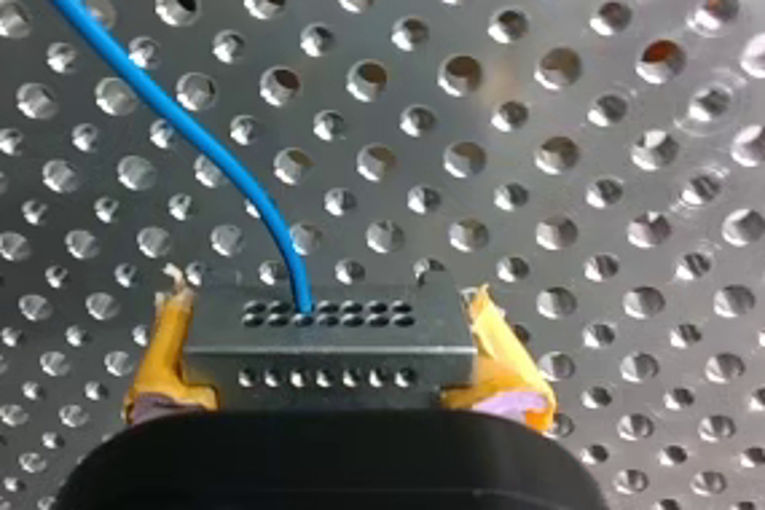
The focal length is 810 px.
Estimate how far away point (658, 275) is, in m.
0.192
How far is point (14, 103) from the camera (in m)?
0.196
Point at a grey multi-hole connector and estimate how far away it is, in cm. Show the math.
Location: (371, 352)
Edge pixels: (186, 347), (470, 342)
Size in pixels = sqrt((470 - 186)^2 + (347 - 342)^2) = 284 px
True size: about 4.0 cm
Distance = focal length * true size / size in pixels = 810 * 4.0 / 284 = 11.4 cm
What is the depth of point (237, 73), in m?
0.183
